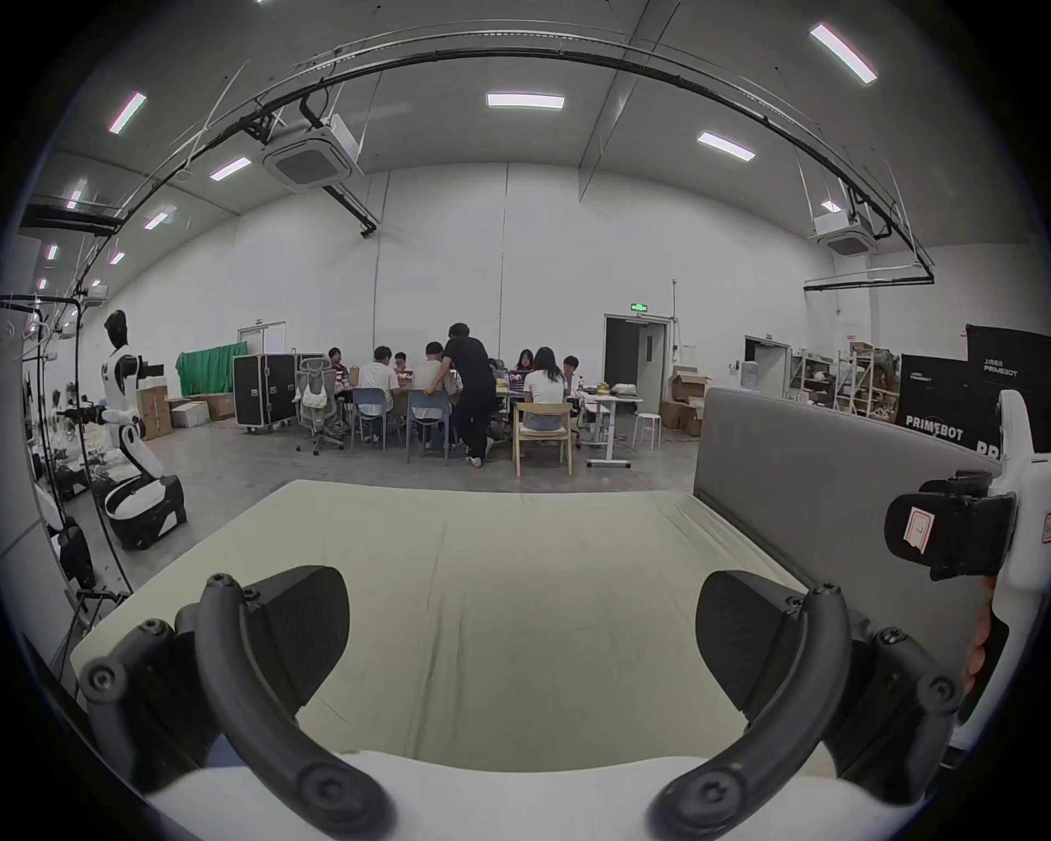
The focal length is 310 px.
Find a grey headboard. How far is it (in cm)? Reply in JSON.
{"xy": [786, 451], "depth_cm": 77.1}
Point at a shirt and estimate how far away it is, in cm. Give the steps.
Pixel: (468, 355)
Opposite edges: (459, 337), (476, 390)
Size in the image = √((476 − 459)² + (390 − 337)²) = 56 px
Actual size ≈ 55.0 cm
Distance from the camera = focal length × actual size / size in the image = 310 × 55.0 / 56 = 304.5 cm
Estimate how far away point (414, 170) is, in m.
4.94
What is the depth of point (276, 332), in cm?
535.9
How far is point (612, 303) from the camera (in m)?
5.80
